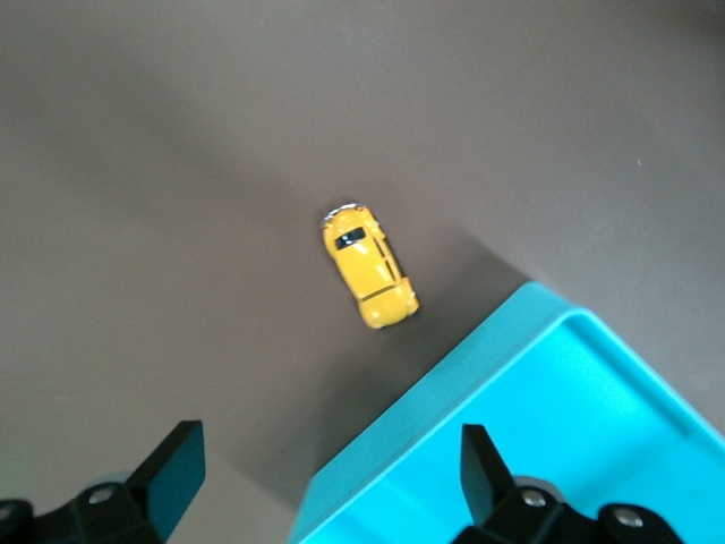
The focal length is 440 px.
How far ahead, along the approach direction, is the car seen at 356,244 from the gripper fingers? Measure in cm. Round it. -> 19 centimetres.
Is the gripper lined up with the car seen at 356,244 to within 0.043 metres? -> No.
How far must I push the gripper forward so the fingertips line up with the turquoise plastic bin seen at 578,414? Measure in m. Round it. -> 0.23 metres.
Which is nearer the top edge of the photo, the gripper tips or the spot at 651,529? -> The gripper tips.
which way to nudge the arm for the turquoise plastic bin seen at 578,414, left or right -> Right.
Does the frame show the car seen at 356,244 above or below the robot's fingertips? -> Above.
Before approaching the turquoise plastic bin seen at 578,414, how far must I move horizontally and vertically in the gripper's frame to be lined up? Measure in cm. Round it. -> 21 centimetres right; 10 centimetres down.
